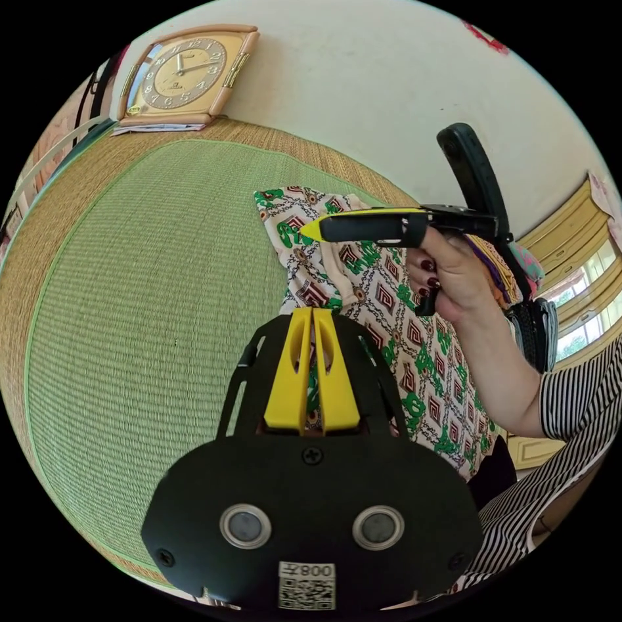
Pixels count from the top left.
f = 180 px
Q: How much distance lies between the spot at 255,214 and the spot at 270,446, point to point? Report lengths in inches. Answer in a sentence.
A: A string stretched from the spot at 255,214 to the spot at 270,446 would measure 10.0 inches.
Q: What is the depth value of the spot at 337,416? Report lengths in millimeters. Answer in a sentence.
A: The camera is separated from the spot at 337,416 by 63 millimeters.
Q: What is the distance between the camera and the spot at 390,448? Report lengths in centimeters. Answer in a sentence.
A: The z-distance from the camera to the spot at 390,448 is 4.6 centimeters.
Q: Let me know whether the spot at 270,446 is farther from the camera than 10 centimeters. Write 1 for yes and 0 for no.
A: 0
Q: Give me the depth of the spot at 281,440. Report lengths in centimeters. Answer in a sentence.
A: The spot at 281,440 is at a depth of 5.0 centimeters.
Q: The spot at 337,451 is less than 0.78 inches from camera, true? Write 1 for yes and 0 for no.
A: 0
